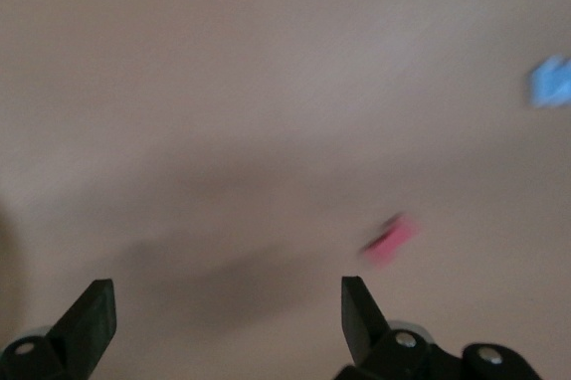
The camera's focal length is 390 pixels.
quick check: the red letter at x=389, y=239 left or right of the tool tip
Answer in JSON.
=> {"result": "right"}
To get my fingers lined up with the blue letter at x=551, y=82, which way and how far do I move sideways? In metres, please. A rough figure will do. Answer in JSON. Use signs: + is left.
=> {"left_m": -0.20}
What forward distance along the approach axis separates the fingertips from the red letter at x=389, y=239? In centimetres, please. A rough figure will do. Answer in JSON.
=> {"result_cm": 9}
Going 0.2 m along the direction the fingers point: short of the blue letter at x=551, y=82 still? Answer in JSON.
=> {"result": false}
